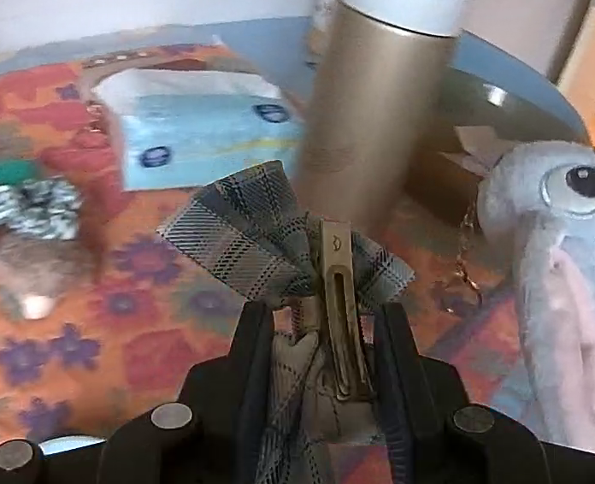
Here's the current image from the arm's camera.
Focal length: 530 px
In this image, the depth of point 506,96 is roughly 0.52 meters.
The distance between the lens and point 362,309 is 0.13 meters.
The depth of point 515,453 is 0.07 meters.
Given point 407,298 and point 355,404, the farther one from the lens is point 407,298.
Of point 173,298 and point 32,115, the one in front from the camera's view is point 173,298.
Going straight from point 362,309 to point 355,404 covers 0.03 meters.
